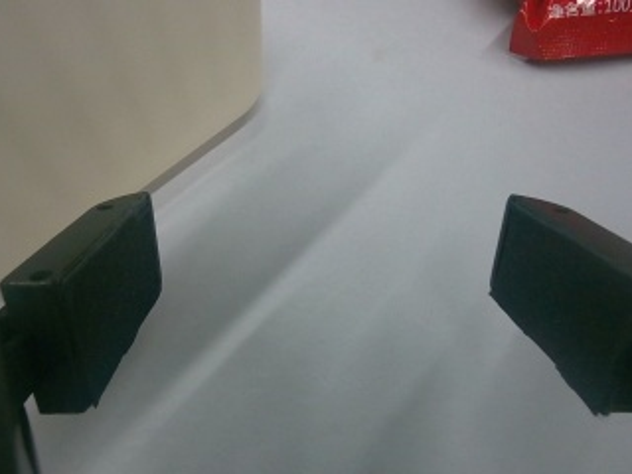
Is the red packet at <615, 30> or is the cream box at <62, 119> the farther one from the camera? The red packet
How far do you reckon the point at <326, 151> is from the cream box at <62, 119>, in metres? 0.09 m
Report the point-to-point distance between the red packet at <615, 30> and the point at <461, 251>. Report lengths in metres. 0.13 m
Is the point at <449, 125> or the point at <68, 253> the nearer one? The point at <68, 253>
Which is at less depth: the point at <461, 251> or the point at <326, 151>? The point at <461, 251>
